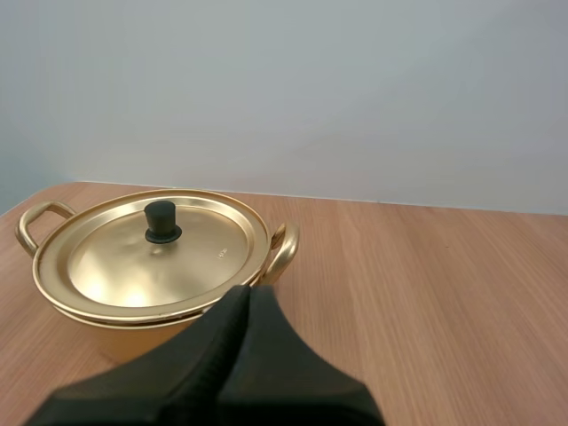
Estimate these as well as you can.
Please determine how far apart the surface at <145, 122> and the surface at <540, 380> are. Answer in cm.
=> Somewhere around 49.4 cm.
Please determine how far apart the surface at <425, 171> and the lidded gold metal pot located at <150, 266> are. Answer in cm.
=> Somewhere around 39.0 cm.
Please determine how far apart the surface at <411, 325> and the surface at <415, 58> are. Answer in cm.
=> Somewhere around 30.0 cm.
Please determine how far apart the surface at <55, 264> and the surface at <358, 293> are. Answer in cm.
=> Somewhere around 25.1 cm.
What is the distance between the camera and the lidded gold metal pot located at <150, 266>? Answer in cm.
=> I'd say 22.1 cm.
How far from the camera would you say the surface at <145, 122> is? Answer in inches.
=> Approximately 17.8 in.
